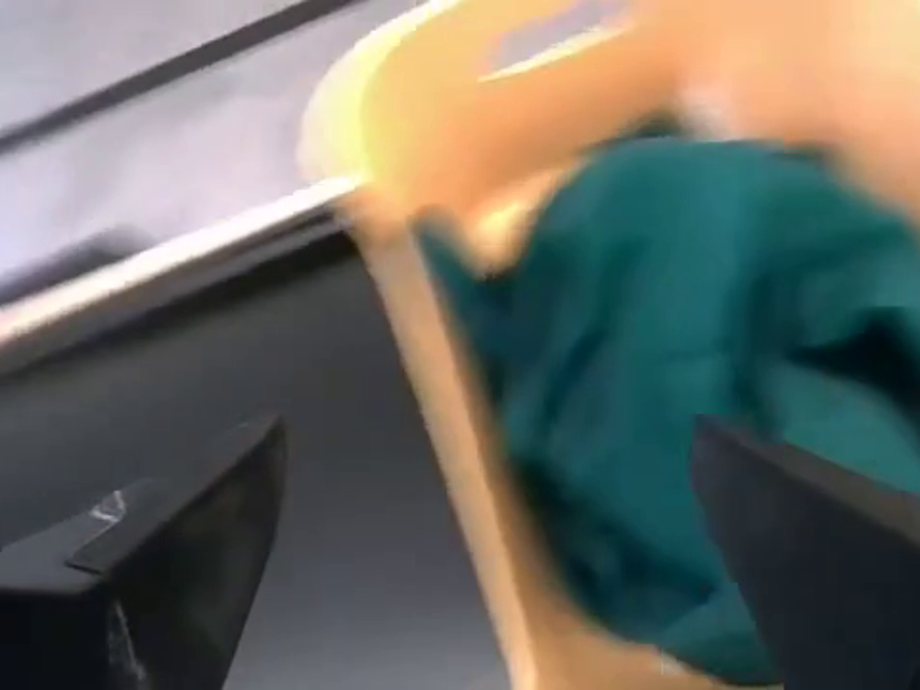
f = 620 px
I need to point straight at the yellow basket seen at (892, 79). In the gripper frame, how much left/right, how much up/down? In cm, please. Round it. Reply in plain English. To center the yellow basket seen at (892, 79) on the tool axis, the gripper moves 15 centimeters right and 7 centimeters up.
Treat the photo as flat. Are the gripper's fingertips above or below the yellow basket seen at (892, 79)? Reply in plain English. In the photo, the gripper's fingertips are below the yellow basket seen at (892, 79).
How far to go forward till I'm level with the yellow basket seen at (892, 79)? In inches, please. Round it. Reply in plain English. The approach-axis offset between the TCP and the yellow basket seen at (892, 79) is 6 inches.
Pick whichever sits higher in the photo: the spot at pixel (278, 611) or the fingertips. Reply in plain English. In the photo, the fingertips appear higher than the spot at pixel (278, 611).
